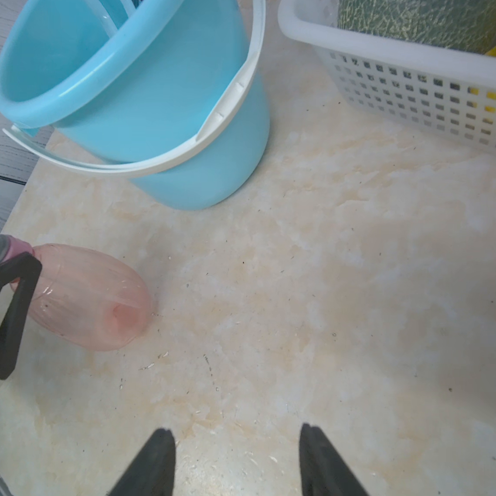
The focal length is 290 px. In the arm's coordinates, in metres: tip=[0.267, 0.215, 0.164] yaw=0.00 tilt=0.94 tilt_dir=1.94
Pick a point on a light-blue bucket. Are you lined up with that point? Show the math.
Light-blue bucket: at (154, 95)
Where the gripper would land if lowered straight down: (327, 412)
Offset right in the picture: about -0.063 m
Offset up in the picture: about 0.177 m
Picture right, in the arm's axes = (cos(yaw), sin(yaw)) = (cos(0.00), sin(0.00)) = (1.000, 0.000)
Picture up, in the arm's axes = (-sin(yaw), cos(yaw)) = (0.000, 1.000)
Move = offset right * picture right + offset up * picture up = -0.063 * (1.000, 0.000) + 0.177 * (0.000, 1.000) = (-0.063, 0.177) m
New position = tip + move = (0.267, 0.215) + (-0.063, 0.177) = (0.204, 0.392) m
Distance to move = sqrt((-0.063)^2 + 0.177^2) = 0.188 m
Lined up (within 0.02 m)? 0.188 >= 0.02, so no
